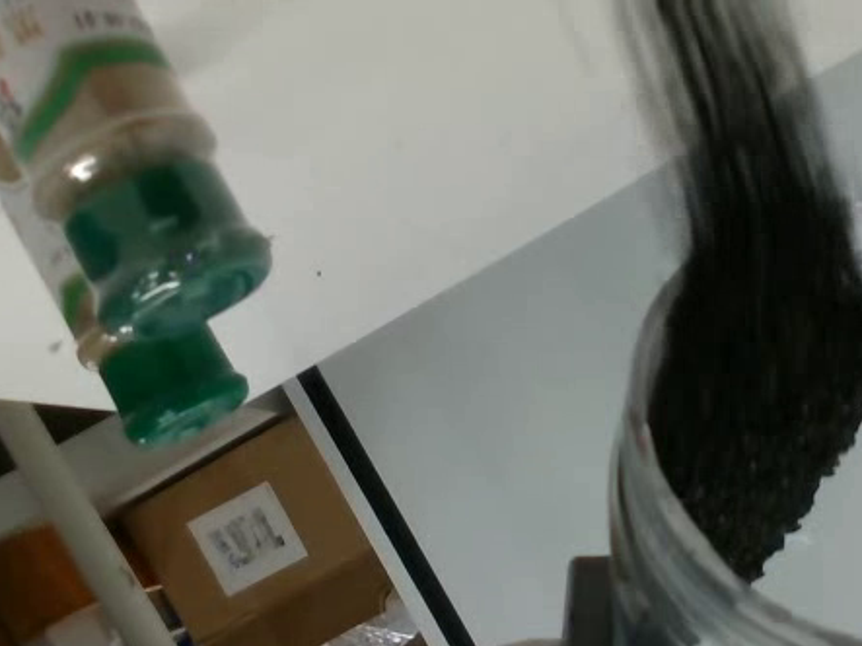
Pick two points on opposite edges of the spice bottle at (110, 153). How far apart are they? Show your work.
Actual size ≈ 3.5 cm
Endpoints: (32, 194), (193, 111)
Size in pixels = √((193 - 32)² + (194 - 111)²) = 181 px
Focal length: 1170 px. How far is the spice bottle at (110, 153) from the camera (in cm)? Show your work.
Distance from the camera = focal length × actual size / size in pixels = 1170 × 3.5 / 181 = 22.6 cm
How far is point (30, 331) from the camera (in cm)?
49.0
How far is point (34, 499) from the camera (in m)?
1.14
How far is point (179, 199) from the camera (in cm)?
22.9
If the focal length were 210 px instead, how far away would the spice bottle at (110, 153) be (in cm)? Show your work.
Distance from the camera = focal length × actual size / size in pixels = 210 × 3.5 / 181 = 4.1 cm
